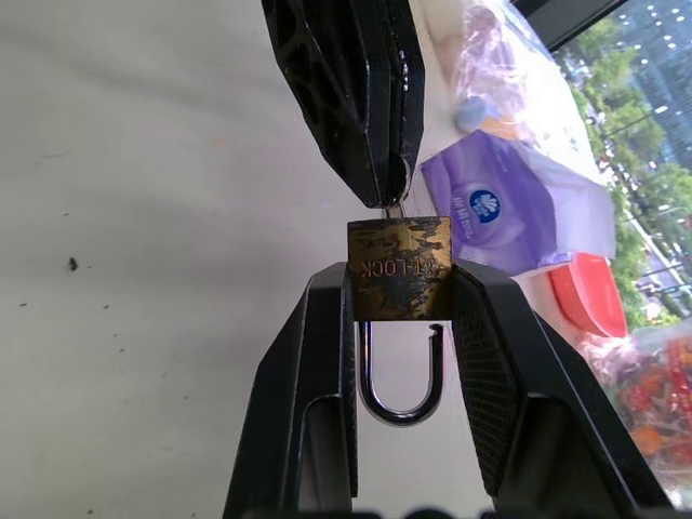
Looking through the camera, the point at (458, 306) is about 3.5 inches away.
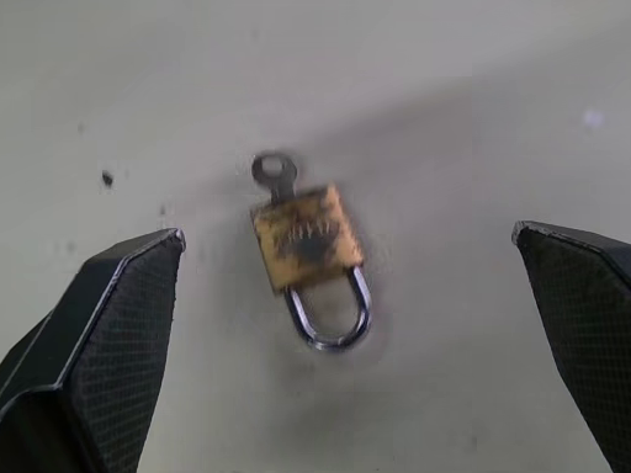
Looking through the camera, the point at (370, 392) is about 4.0 inches away.
